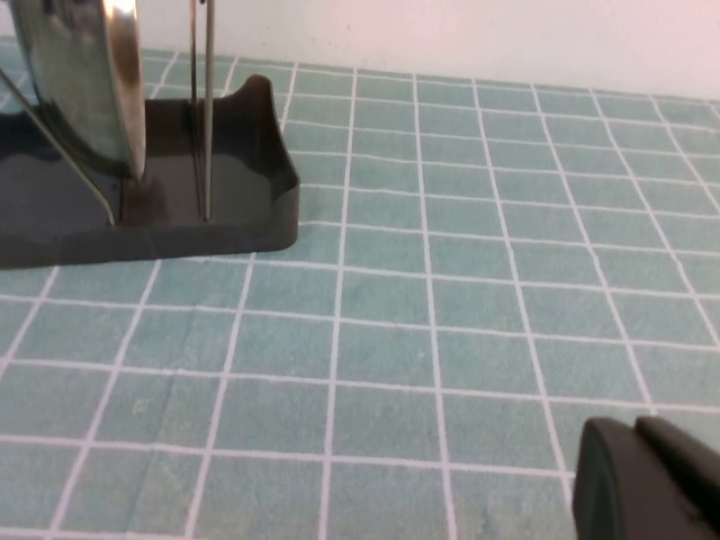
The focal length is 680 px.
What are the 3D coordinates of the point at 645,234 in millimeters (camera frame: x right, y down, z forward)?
(173, -30, 415)

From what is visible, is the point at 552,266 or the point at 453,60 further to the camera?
the point at 453,60

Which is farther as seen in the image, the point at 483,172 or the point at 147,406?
the point at 483,172

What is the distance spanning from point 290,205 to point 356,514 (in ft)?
0.551

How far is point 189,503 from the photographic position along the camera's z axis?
26.3cm

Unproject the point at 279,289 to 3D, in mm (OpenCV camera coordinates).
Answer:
(-41, 3, 353)

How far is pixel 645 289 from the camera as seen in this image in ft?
1.239

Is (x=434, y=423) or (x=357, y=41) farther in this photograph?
(x=357, y=41)

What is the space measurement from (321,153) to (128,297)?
0.561 ft

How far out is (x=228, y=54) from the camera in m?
0.554

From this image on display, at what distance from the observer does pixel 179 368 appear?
310 mm

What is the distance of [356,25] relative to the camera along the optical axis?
53.9 cm

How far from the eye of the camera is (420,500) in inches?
10.70

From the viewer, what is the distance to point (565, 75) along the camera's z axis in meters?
0.558

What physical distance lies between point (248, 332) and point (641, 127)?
351 millimetres

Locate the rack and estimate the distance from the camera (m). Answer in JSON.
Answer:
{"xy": [242, 191], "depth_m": 0.411}

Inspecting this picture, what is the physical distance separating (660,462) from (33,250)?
327 mm

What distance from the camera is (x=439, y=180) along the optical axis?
1.444 feet
